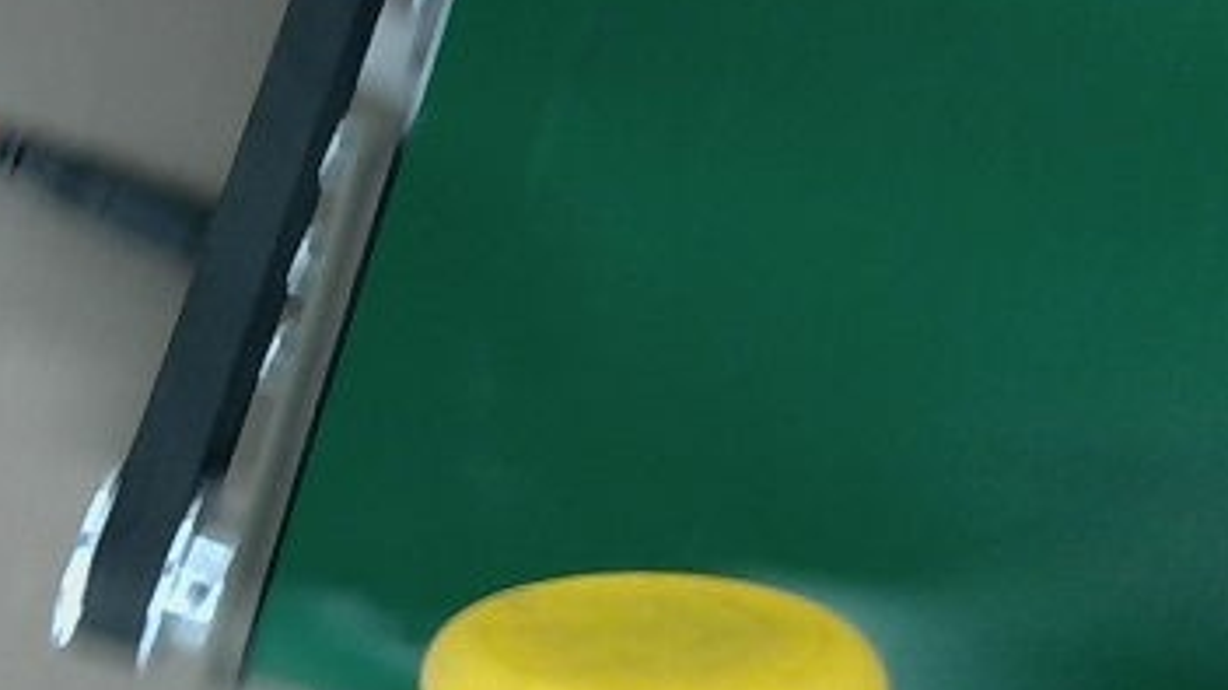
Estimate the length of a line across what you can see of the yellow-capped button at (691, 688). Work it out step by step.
Real size ≈ 4.0 cm
Edges: (421, 688), (886, 688)
Size in the image = 886 − 421 = 465 px
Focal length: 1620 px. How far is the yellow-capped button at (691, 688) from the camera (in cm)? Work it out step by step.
Depth = focal length × real size / size in the image = 1620 × 4.0 / 465 = 13.9 cm
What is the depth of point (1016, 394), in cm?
21.6
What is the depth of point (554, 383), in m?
0.219
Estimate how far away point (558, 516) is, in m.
0.221
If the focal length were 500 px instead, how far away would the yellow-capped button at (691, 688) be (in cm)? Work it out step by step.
Depth = focal length × real size / size in the image = 500 × 4.0 / 465 = 4.3 cm
